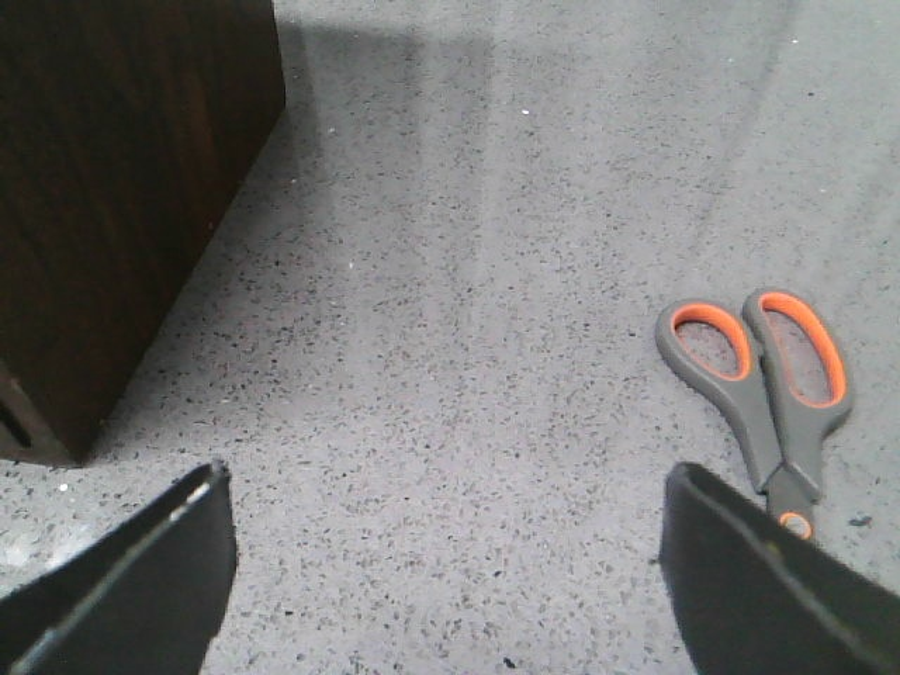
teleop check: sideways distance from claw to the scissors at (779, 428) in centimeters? Right 12.9 centimetres
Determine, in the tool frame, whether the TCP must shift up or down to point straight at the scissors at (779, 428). Down
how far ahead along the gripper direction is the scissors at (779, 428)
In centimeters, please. 14.1 centimetres
